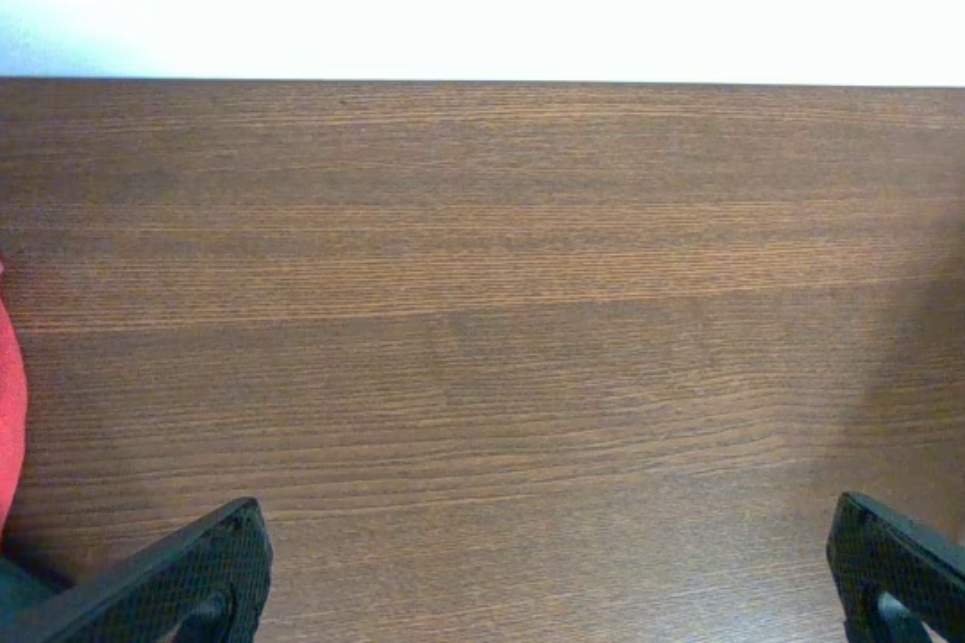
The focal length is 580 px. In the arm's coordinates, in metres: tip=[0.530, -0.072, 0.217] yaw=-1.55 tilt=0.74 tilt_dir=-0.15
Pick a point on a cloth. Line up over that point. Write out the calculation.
Cloth: pixel (9, 447)
Spot straight below the gripper: (485, 494)
Error right in the picture: about -0.221 m
Error up in the picture: about 0.019 m
Picture right, in the arm's axes = (cos(yaw), sin(yaw)) = (cos(-1.55), sin(-1.55)) = (0.021, -1.000)
Picture up, in the arm's axes = (-sin(yaw), cos(yaw)) = (1.000, 0.021)
Move = error right * picture right + error up * picture up = -0.221 * (0.021, -1.000) + 0.019 * (1.000, 0.021) = (0.014, 0.221) m
Goal = tip + move = (0.530, -0.072) + (0.014, 0.221) = (0.544, 0.149) m
Distance to move = sqrt(0.014^2 + 0.221^2) = 0.221 m
Already lined up (within 0.02 m)? 0.221 >= 0.02, so no
